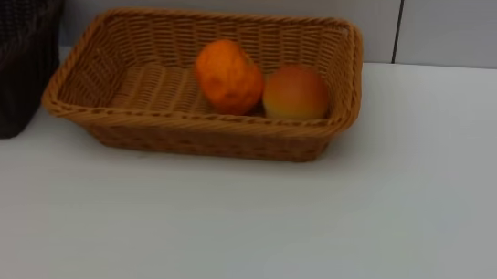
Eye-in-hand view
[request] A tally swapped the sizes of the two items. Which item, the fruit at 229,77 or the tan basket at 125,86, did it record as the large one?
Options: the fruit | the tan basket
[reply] the fruit
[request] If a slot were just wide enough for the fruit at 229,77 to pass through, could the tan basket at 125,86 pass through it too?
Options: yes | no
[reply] no
